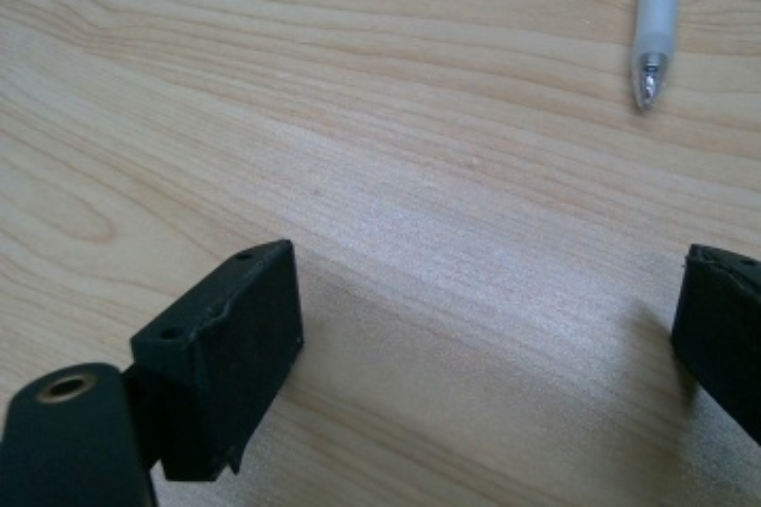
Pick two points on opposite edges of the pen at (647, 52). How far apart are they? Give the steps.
Actual size ≈ 1.0 cm
Edge pixels: (632, 51), (670, 55)
Apparent size = sqrt((670 - 632)^2 + (55 - 51)^2) = 38 px
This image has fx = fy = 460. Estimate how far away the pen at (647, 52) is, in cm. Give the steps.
Distance from the camera = focal length * actual size / apparent size = 460 * 1.0 / 38 = 12.1 cm
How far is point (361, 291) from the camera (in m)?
0.106
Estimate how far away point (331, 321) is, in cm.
10.3
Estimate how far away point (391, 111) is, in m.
0.131
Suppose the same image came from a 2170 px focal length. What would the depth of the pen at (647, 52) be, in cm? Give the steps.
Distance from the camera = focal length * actual size / apparent size = 2170 * 1.0 / 38 = 57.1 cm
